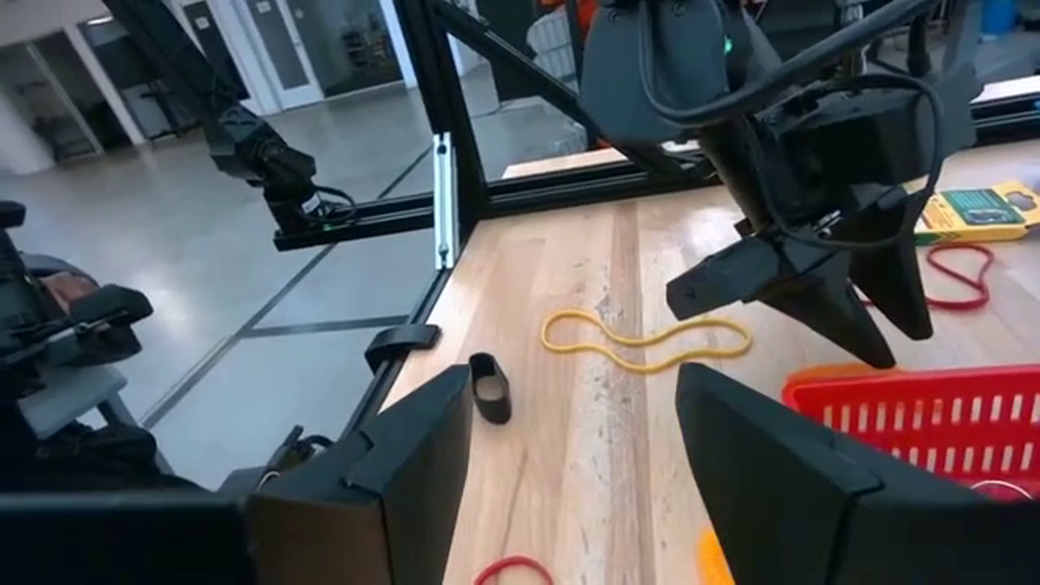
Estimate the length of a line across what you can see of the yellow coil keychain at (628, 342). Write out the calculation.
True size ≈ 14.5 cm
Edges: (541, 337), (747, 349)
Size in the image = √((747 − 541)² + (349 − 337)²) = 206 px
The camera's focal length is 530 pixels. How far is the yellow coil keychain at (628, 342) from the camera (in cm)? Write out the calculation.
Distance = focal length × true size / size in the image = 530 × 14.5 / 206 = 37.3 cm
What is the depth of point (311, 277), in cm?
271.5
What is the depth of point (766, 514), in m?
0.074
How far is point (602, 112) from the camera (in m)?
0.226
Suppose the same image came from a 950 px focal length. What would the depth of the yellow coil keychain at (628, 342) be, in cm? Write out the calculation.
Distance = focal length × true size / size in the image = 950 × 14.5 / 206 = 66.9 cm
